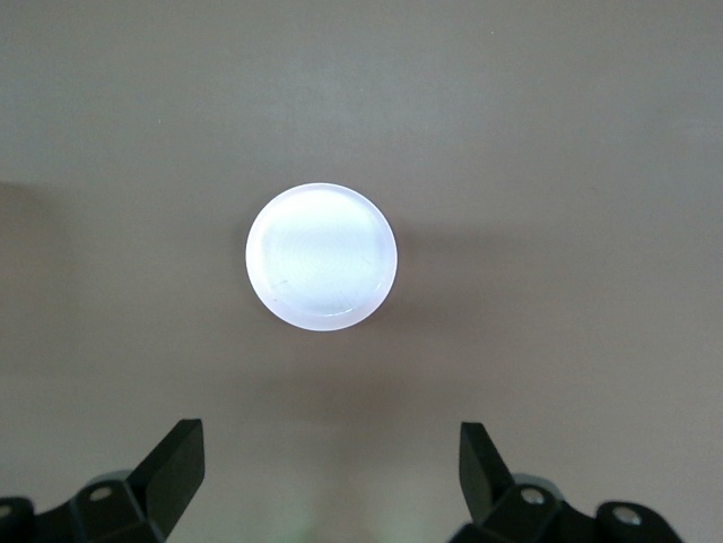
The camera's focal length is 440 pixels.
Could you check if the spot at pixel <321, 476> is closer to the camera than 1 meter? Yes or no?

Yes.

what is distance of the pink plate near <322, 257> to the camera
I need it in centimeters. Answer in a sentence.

The z-distance from the camera to the pink plate near <322, 257> is 55.0 centimeters.

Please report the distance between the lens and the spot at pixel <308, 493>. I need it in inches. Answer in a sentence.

The spot at pixel <308, 493> sits 24.9 inches from the camera.

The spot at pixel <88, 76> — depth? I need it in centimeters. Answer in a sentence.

From the lens, the spot at pixel <88, 76> is about 50.4 centimeters away.

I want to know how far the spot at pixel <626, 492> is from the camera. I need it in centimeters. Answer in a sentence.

Measured from the camera, the spot at pixel <626, 492> is 63.2 centimeters away.

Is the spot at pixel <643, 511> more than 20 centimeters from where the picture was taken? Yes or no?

No.

